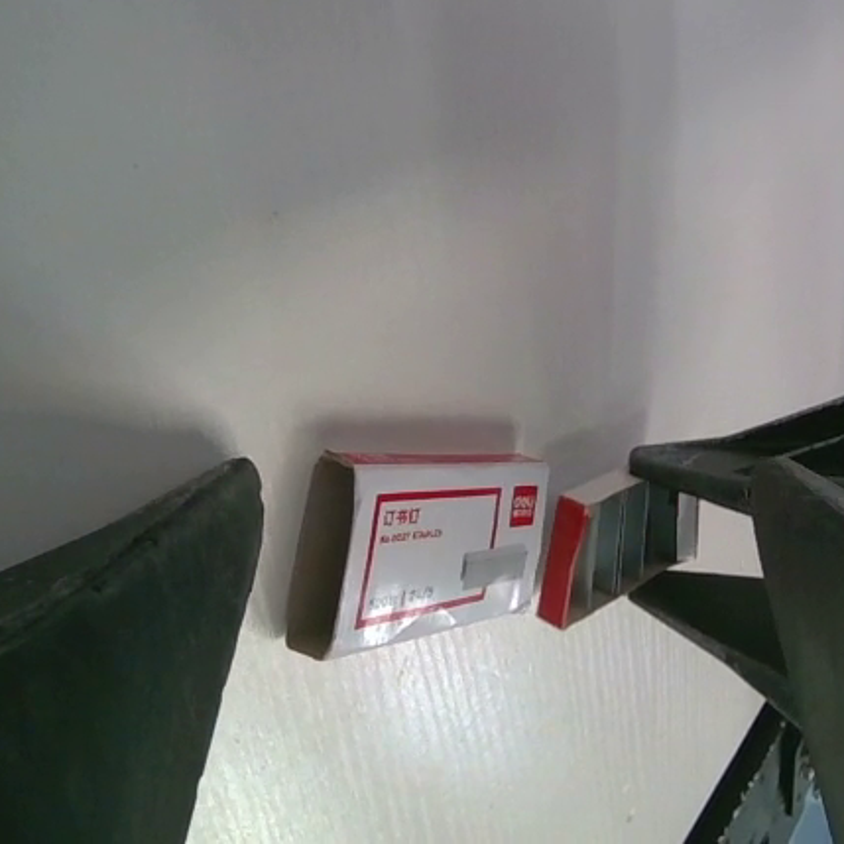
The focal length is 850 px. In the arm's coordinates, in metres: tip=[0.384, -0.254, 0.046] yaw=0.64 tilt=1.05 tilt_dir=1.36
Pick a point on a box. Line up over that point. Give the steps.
Box: at (418, 559)
Going straight down, the gripper lands at: (352, 433)
Gap right in the image: about 0.006 m
Gap up in the image: about -0.027 m
Image right, in the arm's axes = (cos(yaw), sin(yaw)) = (cos(0.64), sin(0.64)) = (0.802, 0.597)
Image up, in the arm's axes = (-sin(yaw), cos(yaw)) = (-0.597, 0.802)
Move = gap right * image right + gap up * image up = 0.006 * (0.802, 0.597) + (-0.027) * (-0.597, 0.802) = (0.021, -0.018) m
Goal = tip + move = (0.384, -0.254) + (0.021, -0.018) = (0.405, -0.272) m
Distance to move = sqrt(0.021^2 + (-0.018)^2) = 0.028 m
Lined up already (within 0.02 m)? 0.028 >= 0.02, so no
